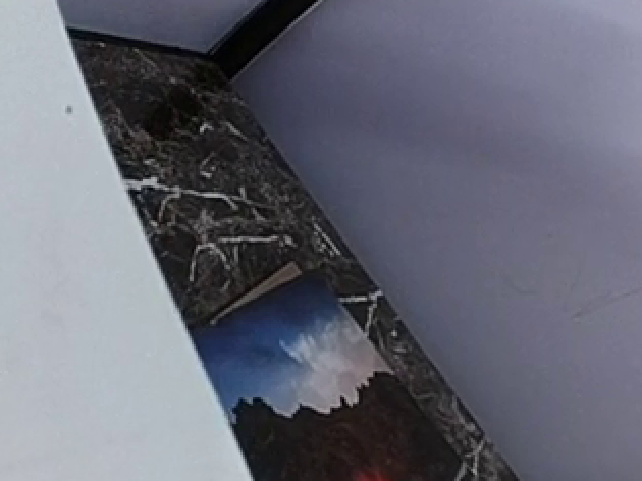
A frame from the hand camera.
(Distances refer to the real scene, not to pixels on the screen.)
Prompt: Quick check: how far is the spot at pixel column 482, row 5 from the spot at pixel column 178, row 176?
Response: About 37.3 cm, straight-line.

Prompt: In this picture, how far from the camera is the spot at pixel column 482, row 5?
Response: 68.5 cm from the camera.

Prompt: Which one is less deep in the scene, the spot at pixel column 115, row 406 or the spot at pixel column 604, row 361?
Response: I'd say the spot at pixel column 115, row 406.

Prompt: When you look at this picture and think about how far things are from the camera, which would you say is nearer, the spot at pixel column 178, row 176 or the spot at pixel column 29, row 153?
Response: Closer: the spot at pixel column 29, row 153

